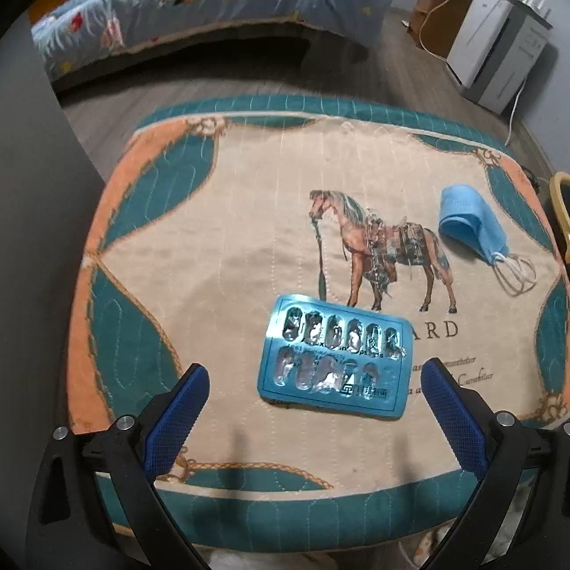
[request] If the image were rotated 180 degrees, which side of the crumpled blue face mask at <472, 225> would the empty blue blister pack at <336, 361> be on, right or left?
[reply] right
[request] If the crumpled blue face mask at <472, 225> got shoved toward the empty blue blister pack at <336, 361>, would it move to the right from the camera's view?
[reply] no
